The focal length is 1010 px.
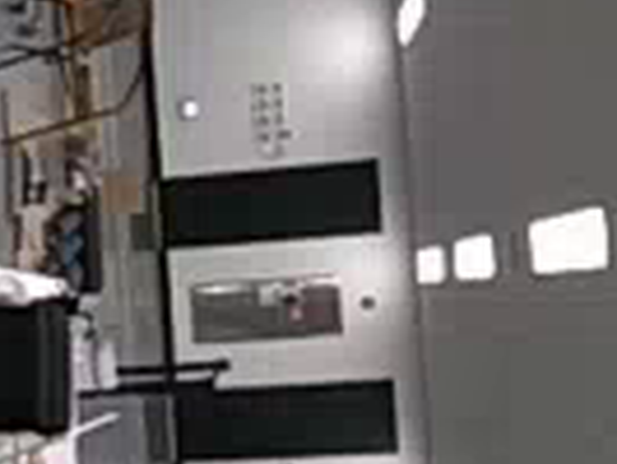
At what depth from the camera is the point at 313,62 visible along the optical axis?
10.108m

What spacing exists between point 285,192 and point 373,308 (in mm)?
1425

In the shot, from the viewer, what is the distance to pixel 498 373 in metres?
7.226

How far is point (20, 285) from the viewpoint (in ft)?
5.945

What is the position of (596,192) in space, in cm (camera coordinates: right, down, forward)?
(129.9, -17.2, 512.6)

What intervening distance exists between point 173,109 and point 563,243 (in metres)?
5.290

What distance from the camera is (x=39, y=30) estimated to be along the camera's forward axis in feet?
17.253

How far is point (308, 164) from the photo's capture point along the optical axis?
1015.9cm

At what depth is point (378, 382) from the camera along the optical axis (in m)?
10.087

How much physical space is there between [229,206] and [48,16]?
4.897 metres

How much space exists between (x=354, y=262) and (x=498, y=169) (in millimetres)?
3366

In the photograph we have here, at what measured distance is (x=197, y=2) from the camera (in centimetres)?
1002.7

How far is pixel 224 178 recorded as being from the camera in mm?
10131

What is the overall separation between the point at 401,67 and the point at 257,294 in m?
2.577

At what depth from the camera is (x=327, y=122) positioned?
10.148 m

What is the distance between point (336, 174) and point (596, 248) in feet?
16.966

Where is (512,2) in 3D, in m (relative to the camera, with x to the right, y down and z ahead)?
(1.142, -1.340, 6.402)

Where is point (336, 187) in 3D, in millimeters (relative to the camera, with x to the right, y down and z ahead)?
(218, -421, 10172)
